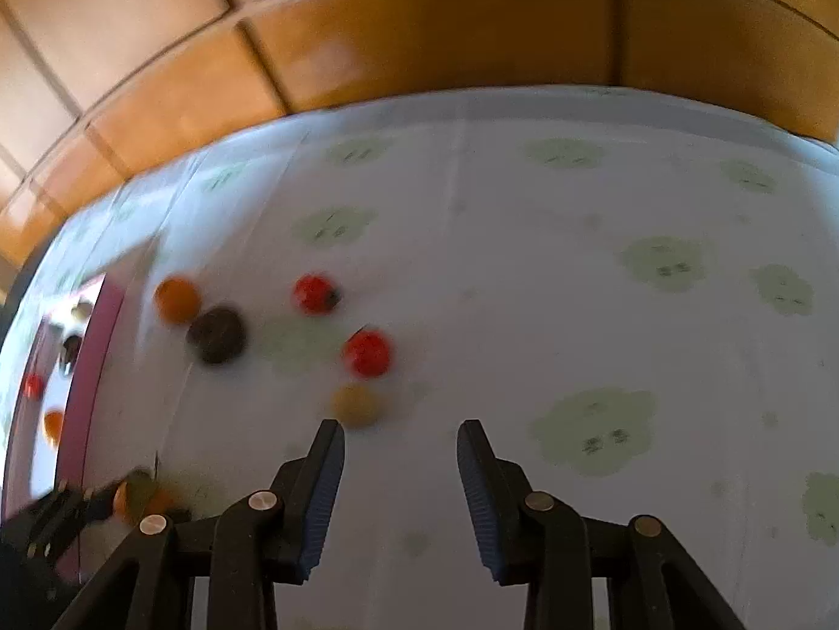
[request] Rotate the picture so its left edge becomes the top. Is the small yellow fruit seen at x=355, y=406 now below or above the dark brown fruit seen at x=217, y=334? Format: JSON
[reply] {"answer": "below"}
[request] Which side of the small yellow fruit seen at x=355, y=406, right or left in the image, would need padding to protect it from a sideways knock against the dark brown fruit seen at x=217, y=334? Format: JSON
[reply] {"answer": "left"}
